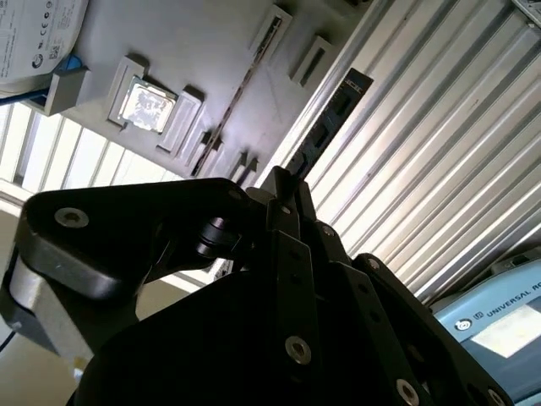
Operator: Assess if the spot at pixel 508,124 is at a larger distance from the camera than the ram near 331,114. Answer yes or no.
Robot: yes
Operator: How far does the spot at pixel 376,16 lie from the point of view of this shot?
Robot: The spot at pixel 376,16 sits about 24.5 centimetres away.
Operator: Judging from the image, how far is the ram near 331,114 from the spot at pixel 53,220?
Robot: Straight line: 10.9 centimetres.
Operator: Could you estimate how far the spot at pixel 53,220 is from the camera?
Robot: Looks like 7.1 centimetres.
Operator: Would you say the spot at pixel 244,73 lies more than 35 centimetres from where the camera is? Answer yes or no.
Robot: no
